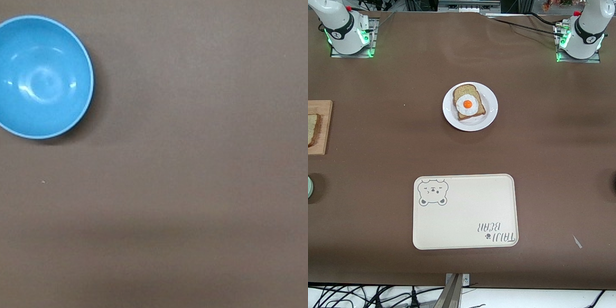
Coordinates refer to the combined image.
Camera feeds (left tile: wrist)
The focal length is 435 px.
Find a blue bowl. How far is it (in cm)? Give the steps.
Location: (34, 76)
Edge pixels: (34, 16), (34, 139)
Apparent span = 139 − 16 = 123 px
Physical span ≈ 13.9 cm
Distance from the camera = focal length × physical span ÷ apparent span = 435 × 13.9 ÷ 123 = 49.2 cm
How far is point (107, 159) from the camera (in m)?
0.563
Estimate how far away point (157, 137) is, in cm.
55.8
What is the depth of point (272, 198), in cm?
57.5
